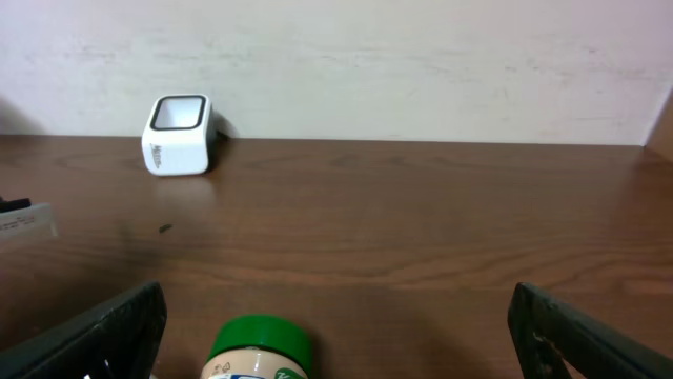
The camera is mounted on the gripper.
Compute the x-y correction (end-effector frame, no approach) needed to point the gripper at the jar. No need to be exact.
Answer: left: 4 centimeters, then down: 9 centimeters
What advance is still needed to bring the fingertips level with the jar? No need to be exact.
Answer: roughly 7 centimeters
